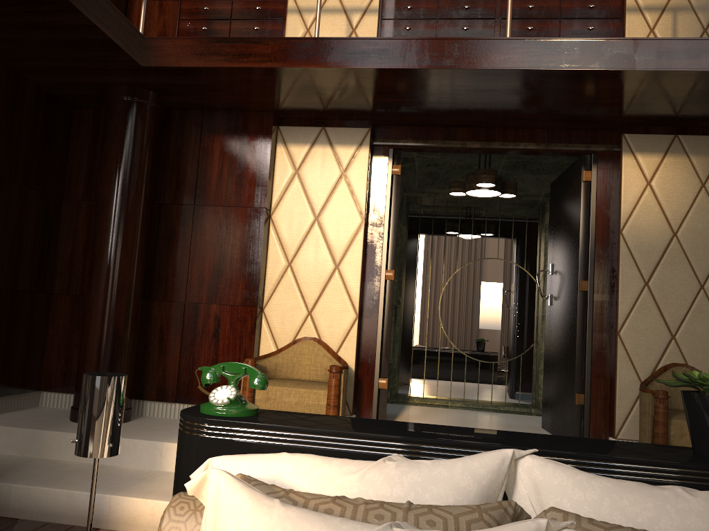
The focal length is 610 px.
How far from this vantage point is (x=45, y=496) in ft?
8.51

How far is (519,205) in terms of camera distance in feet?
18.2

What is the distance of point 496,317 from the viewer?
547 cm

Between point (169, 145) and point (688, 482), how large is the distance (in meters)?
3.41

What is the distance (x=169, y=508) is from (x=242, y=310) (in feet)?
8.05

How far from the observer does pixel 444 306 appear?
5.54m

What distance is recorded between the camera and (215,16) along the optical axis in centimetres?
411

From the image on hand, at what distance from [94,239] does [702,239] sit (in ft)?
11.4

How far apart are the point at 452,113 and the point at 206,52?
144 cm

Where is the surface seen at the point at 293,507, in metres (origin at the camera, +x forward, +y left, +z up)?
(0.86, 0.09, -0.34)

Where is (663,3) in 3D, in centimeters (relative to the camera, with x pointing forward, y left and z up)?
(366, -184, 157)

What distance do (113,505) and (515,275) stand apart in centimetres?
392

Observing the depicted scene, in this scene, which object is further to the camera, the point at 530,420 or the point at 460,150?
the point at 530,420

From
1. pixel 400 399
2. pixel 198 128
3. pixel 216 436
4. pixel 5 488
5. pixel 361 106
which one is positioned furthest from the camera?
pixel 400 399

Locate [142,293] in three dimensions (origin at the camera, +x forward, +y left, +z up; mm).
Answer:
(3808, 1312, -174)

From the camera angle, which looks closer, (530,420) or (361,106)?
(361,106)

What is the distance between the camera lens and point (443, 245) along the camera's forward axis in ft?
18.4

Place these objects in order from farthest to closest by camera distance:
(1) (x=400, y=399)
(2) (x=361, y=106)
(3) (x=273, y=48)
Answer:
(1) (x=400, y=399)
(2) (x=361, y=106)
(3) (x=273, y=48)

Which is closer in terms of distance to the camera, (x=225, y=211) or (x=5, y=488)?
(x=5, y=488)

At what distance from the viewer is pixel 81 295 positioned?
3872 mm

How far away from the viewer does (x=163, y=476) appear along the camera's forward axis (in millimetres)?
2904

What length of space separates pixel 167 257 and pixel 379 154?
148 centimetres

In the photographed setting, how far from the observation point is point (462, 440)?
1419mm
